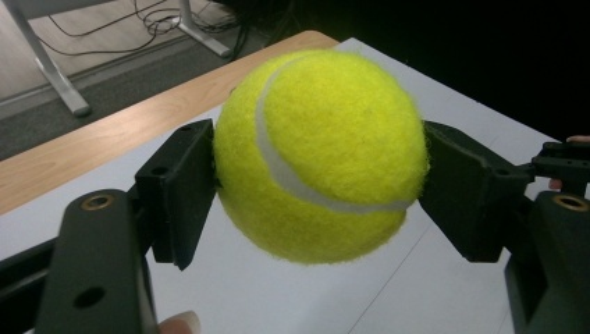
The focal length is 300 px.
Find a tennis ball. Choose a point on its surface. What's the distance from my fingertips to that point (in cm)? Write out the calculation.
Where the fingertips would meet: pixel (308, 154), depth: about 10.8 cm
Tennis ball: pixel (320, 146), depth: about 8.2 cm
Ahead = object depth - fingertip depth = 8.2 - 10.8 = -2.6 cm
Right of the fingertips: about 0.2 cm
Down from the fingertips: about -0.1 cm
Distance = sqrt(ahead^2 + right^2 + down^2) = sqrt((-2.6)^2 + 0.2^2 + (-0.1)^2) = 2.6 cm
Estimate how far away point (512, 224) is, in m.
0.08
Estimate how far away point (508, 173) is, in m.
0.08
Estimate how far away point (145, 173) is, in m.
0.07
